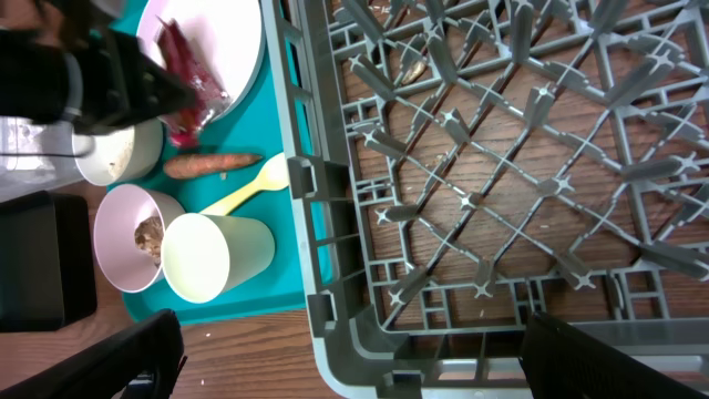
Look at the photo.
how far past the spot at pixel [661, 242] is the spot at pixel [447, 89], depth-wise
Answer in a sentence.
Seen from the camera, the spot at pixel [447, 89] lies further off than the spot at pixel [661, 242] by about 0.063 m.
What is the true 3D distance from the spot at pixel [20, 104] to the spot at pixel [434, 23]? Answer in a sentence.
The straight-line distance between the spot at pixel [20, 104] and the spot at pixel [434, 23] is 0.311 m.
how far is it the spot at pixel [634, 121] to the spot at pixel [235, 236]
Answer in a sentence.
Between the spot at pixel [634, 121] and the spot at pixel [235, 236], the distance is 0.316 m.
